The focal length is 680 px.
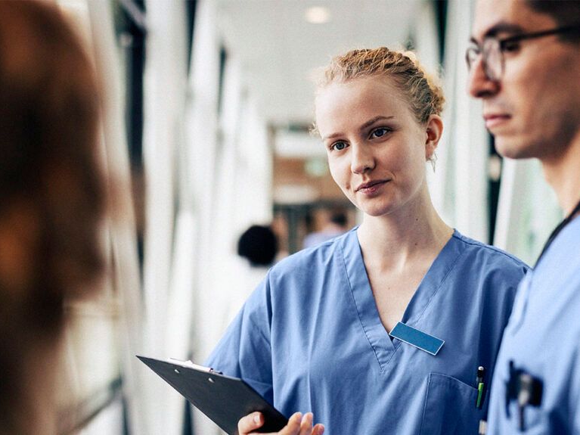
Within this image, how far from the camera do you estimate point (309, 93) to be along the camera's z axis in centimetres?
784

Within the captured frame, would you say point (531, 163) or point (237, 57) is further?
point (237, 57)

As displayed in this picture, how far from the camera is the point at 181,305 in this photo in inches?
158

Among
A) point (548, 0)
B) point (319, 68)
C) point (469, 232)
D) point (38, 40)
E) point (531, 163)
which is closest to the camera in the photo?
point (38, 40)

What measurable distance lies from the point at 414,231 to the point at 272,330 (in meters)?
0.32

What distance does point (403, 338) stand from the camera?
45.9 inches

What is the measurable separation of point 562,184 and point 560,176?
1 centimetres

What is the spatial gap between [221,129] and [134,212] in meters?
5.72

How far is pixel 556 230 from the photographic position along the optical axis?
76 cm

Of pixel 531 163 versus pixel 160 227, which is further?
pixel 160 227

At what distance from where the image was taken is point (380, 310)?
1.25 metres

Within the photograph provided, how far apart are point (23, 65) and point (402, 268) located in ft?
2.98

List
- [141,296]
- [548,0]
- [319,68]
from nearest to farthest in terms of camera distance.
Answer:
[548,0] < [319,68] < [141,296]

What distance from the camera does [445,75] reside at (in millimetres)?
4220

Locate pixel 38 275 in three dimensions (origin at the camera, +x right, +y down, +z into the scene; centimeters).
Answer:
(-18, 4, 50)

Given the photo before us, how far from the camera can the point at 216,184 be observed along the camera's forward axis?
6.25 metres

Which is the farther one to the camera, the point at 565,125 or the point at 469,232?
the point at 469,232

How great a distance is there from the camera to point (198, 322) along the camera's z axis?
4.61 m

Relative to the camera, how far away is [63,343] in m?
0.53

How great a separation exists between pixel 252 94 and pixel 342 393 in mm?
7123

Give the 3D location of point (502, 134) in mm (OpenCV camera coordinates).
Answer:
(218, -85, 703)

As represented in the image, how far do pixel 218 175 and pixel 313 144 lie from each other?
4.52 meters

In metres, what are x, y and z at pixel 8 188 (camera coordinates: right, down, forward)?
(-0.20, -0.02, 0.48)
